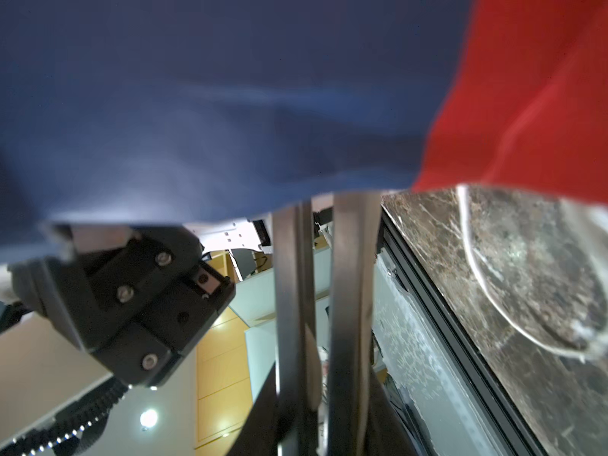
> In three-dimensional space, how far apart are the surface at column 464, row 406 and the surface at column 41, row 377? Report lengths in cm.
32.4 centimeters
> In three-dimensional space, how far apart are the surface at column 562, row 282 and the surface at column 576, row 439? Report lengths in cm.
9.3 centimeters
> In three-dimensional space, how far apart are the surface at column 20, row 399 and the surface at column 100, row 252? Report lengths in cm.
6.7 centimeters
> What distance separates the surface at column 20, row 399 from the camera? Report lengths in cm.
12.1 centimeters
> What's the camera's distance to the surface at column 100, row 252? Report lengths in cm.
12.1 centimeters
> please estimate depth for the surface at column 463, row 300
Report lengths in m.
0.191 meters
